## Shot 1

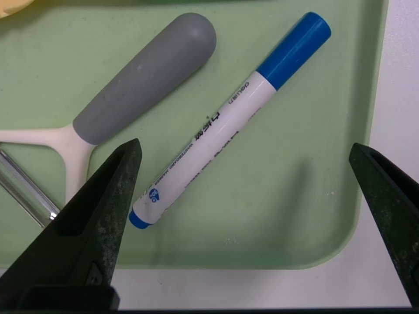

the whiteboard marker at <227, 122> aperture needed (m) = 0.015
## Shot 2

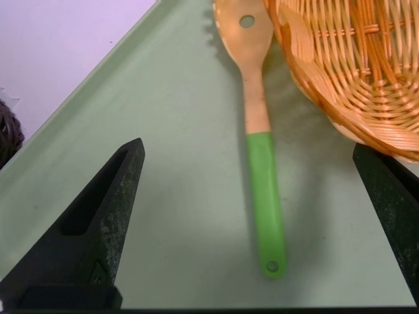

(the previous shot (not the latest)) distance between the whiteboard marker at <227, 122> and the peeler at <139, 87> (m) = 0.047
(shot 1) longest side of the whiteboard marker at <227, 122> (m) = 0.146
